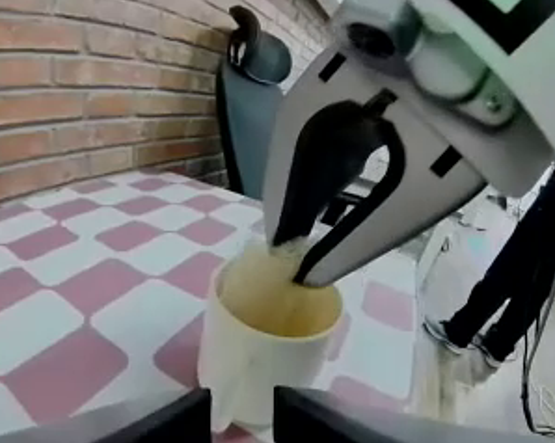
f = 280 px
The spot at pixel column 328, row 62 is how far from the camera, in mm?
128 mm or so.
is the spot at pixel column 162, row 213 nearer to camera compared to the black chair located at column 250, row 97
yes
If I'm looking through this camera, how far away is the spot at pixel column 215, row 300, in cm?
Somewhere near 14.3 cm.
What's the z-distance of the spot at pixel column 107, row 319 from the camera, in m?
Looks like 0.218 m.
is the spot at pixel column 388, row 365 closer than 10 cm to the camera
no
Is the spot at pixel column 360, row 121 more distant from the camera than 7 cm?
yes
